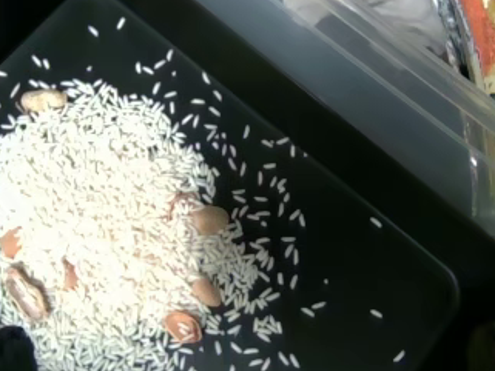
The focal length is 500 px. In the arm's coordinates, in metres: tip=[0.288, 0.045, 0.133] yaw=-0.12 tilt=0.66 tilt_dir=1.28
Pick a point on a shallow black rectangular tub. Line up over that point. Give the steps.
Shallow black rectangular tub: pixel (421, 268)
Where the gripper would land: (208, 306)
Gap right in the picture ≈ 0.104 m
Gap up in the picture ≈ 0.018 m
Picture right, in the arm's axes = (cos(yaw), sin(yaw)) = (cos(-0.12), sin(-0.12)) = (0.993, -0.120)
Picture up, in the arm's axes = (-sin(yaw), cos(yaw)) = (0.120, 0.993)
Move = gap right × picture right + gap up × picture up = 0.104 × (0.993, -0.120) + 0.018 × (0.120, 0.993) = (0.105, 0.005) m
New position = tip + move = (0.288, 0.045) + (0.105, 0.005) = (0.393, 0.050) m
Length of the move = √(0.105² + 0.005²) = 0.105 m
Lined up before moving (within 0.02 m)? 0.105 ≥ 0.02, so no
